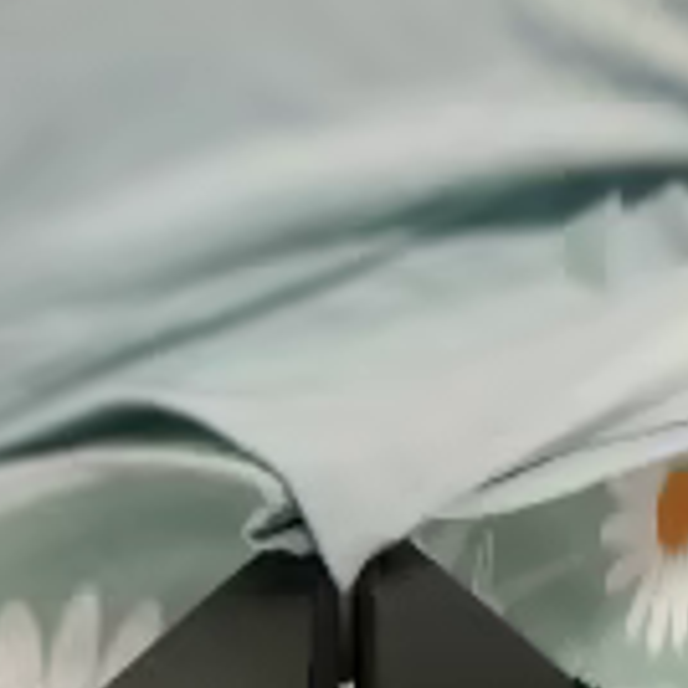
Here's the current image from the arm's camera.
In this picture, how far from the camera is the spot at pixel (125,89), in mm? The spot at pixel (125,89) has a depth from the camera of 325 millimetres.
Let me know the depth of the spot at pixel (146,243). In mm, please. The spot at pixel (146,243) is at a depth of 333 millimetres.
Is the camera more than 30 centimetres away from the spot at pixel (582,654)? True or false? True.
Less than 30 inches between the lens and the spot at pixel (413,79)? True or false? True.
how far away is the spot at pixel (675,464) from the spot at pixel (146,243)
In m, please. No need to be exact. As the crow flies, the spot at pixel (146,243) to the spot at pixel (675,464) is 0.28 metres.
